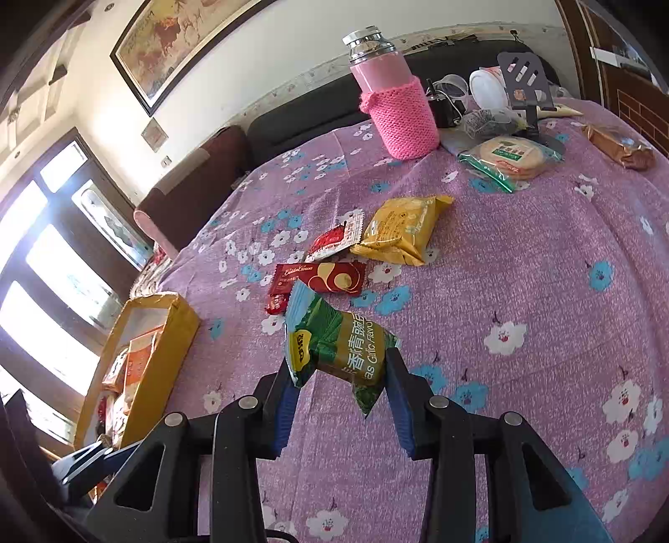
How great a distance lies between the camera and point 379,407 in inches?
5.41

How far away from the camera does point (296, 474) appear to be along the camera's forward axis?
0.128 metres

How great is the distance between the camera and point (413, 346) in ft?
0.498

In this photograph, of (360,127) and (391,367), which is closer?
(391,367)

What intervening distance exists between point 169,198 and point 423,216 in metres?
1.410

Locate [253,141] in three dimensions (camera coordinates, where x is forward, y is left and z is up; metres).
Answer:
(1.381, 0.557, 0.930)

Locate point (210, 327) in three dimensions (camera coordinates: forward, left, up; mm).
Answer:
(264, 149, -46)

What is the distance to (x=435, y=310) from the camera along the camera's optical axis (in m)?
0.160

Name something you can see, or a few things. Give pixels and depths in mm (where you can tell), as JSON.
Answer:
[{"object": "brown packet", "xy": [619, 144]}, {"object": "green garlic-flavour snack bag", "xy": [335, 343], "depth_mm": 106}, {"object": "phone stand", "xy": [527, 88]}, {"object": "white lidded container", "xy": [487, 88]}, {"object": "round cracker pack", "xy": [510, 157], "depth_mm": 194}, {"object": "pink knit-sleeved bottle", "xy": [393, 109], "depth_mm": 245}]

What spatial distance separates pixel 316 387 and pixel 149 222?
137.4 cm

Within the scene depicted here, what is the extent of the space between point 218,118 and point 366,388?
7.036ft

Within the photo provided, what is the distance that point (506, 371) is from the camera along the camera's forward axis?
115mm

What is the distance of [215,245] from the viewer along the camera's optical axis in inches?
13.86

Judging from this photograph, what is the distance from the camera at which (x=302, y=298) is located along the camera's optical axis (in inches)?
4.52

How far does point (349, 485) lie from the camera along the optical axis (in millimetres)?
112

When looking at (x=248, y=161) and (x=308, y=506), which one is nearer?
(x=308, y=506)

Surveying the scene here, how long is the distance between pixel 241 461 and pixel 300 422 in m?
0.109

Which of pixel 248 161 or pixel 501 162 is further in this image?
pixel 248 161
